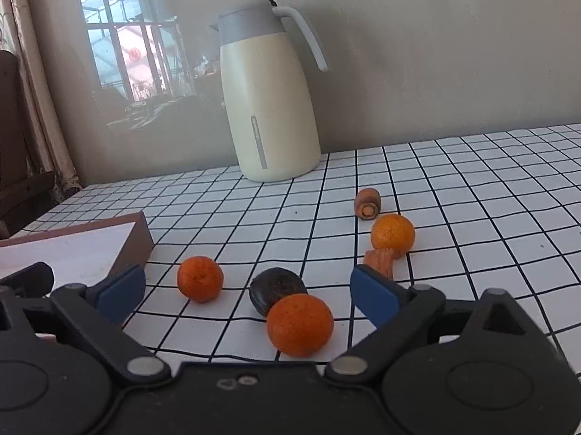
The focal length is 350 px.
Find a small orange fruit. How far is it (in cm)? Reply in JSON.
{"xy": [199, 276], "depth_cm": 27.5}
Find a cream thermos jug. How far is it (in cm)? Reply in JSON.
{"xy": [266, 92], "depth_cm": 47.6}
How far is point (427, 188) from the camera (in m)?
0.379
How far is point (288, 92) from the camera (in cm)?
48.1
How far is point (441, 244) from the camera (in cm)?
27.4
